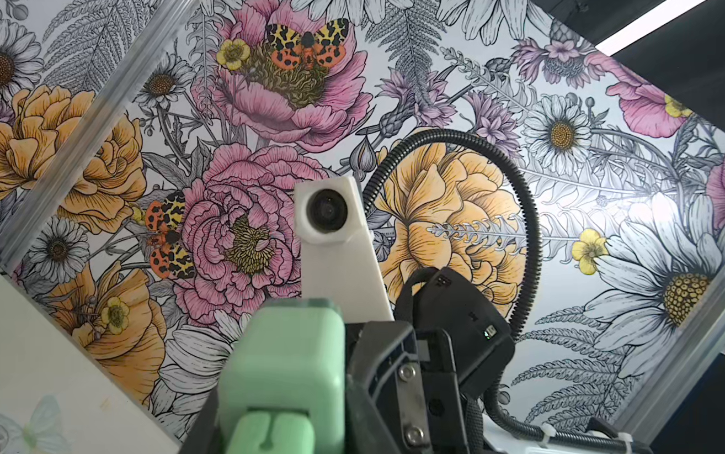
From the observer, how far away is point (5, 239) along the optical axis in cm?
59.0

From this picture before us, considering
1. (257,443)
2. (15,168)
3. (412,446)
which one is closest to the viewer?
(257,443)

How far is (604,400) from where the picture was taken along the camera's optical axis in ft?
2.41

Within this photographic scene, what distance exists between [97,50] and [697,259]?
1055 mm

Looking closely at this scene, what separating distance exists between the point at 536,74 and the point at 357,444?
755 mm

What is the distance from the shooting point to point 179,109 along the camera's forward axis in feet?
2.12

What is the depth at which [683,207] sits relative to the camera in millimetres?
737

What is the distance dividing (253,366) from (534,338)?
28.69 inches

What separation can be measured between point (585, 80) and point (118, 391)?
0.93 metres

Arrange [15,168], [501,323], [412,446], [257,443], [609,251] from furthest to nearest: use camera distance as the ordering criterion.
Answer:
[609,251]
[15,168]
[501,323]
[412,446]
[257,443]

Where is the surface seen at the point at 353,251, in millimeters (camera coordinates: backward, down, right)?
(-201, 11, -7)

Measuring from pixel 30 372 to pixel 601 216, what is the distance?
0.93m

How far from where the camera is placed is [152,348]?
2.145ft

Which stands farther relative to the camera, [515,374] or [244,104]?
[515,374]

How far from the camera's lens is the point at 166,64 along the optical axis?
641 mm

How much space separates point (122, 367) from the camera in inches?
25.51

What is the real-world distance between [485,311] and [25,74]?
0.65 metres

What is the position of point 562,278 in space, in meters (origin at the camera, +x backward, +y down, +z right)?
(-0.723, 0.077, 0.326)

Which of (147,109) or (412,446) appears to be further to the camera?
(147,109)

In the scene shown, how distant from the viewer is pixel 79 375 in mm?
527

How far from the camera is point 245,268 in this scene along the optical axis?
668mm

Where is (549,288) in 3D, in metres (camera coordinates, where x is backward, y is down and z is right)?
(-0.721, 0.093, 0.305)
